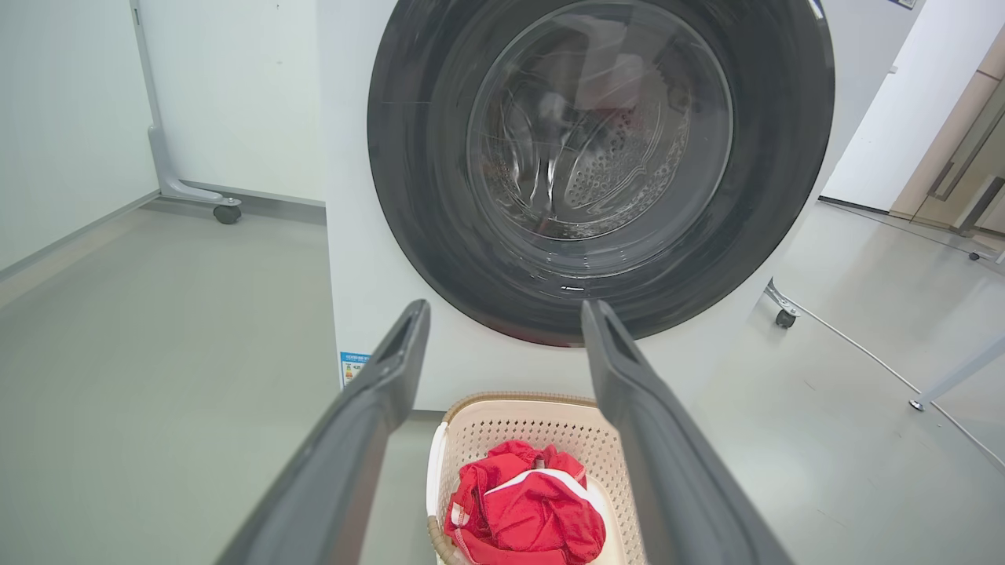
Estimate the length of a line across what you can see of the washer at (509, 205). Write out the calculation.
True size ≈ 58.0 cm
Edges: (327, 205), (806, 205)
Apparent size = 806 − 327 = 479 px
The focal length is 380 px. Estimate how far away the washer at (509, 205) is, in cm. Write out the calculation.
Distance from the camera = focal length × true size ÷ apparent size = 380 × 58.0 ÷ 479 = 46.0 cm
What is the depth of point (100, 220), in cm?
96.4
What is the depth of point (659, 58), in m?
0.398
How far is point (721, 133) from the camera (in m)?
0.437
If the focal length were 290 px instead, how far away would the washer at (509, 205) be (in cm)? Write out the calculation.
Distance from the camera = focal length × true size ÷ apparent size = 290 × 58.0 ÷ 479 = 35.1 cm
